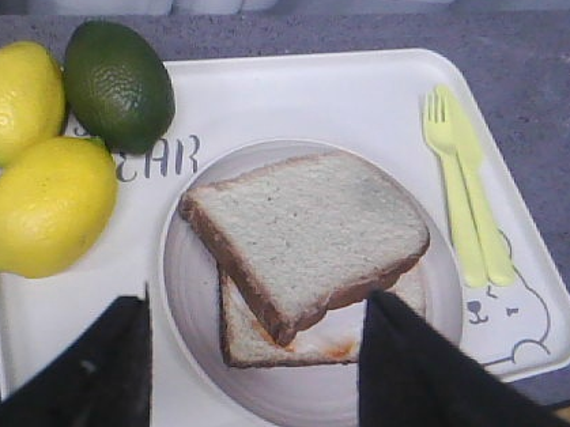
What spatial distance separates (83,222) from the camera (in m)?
0.351

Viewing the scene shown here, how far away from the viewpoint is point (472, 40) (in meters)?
0.615

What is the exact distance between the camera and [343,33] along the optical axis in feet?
1.852

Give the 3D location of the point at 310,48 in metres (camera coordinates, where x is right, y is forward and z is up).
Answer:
(0.021, 0.542, 0.135)

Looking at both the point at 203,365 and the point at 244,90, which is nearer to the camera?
the point at 203,365

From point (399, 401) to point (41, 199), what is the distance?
0.281 m

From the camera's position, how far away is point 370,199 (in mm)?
423

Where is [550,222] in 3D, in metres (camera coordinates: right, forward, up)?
(0.210, 0.548, -0.007)

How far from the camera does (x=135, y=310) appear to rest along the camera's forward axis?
10.4cm

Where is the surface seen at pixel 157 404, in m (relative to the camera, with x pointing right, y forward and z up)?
(-0.071, 0.373, -0.105)

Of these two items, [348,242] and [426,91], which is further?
[426,91]

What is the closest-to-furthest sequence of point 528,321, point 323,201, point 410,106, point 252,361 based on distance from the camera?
point 252,361 → point 323,201 → point 528,321 → point 410,106

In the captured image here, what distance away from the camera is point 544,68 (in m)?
0.632

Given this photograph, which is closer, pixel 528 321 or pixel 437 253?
pixel 437 253

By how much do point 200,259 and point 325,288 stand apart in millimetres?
87

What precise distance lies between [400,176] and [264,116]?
112mm

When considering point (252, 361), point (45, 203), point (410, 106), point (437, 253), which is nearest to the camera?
point (45, 203)

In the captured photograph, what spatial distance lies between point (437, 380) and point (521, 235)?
0.454 metres

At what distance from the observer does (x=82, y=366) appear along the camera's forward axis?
0.281 ft

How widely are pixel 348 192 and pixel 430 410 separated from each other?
342mm

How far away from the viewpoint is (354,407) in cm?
41.5

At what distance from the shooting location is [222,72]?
0.485m
